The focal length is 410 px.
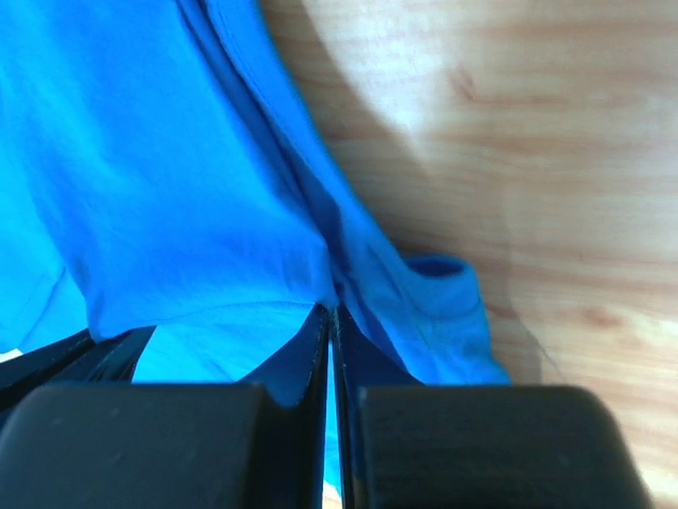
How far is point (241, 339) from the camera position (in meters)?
0.223

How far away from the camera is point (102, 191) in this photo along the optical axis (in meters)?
0.166

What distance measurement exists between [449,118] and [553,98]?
23 millimetres

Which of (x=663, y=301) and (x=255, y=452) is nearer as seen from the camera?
(x=255, y=452)

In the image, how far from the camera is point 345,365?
3.38 inches

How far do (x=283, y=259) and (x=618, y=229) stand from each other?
0.099 metres

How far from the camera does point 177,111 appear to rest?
0.126 m

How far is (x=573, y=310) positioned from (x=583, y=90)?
0.068 metres

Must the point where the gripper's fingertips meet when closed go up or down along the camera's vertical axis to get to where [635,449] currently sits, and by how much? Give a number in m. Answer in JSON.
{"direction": "down", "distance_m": 0.056}

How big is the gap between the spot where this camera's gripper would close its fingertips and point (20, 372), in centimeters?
13.9

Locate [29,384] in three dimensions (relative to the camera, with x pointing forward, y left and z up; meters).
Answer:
(0.172, 0.129, -0.056)

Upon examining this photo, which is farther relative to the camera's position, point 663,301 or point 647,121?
point 663,301

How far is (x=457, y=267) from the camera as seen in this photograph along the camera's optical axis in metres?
0.128

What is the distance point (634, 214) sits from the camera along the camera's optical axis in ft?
0.327

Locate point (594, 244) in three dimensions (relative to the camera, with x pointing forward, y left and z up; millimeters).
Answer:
(109, -70, 2)

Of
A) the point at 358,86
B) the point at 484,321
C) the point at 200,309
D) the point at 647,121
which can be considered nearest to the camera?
the point at 647,121

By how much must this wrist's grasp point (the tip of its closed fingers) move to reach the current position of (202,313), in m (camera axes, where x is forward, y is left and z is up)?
(0.057, 0.065, -0.010)

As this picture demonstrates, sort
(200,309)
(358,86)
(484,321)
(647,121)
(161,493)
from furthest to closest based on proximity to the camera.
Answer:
1. (200,309)
2. (484,321)
3. (358,86)
4. (647,121)
5. (161,493)

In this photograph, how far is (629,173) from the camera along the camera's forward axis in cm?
9.4

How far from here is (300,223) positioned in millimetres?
131

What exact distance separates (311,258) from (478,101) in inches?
2.73

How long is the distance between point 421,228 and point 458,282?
0.020 metres

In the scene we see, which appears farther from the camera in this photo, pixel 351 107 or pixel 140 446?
pixel 351 107

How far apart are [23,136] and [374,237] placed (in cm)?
15.4

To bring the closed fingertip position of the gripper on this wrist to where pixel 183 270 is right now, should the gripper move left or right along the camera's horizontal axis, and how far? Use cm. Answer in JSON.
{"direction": "left", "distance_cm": 6.1}

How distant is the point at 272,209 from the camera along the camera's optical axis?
0.133 meters

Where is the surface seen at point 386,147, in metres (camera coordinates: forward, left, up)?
(0.116, -0.015, 0.030)
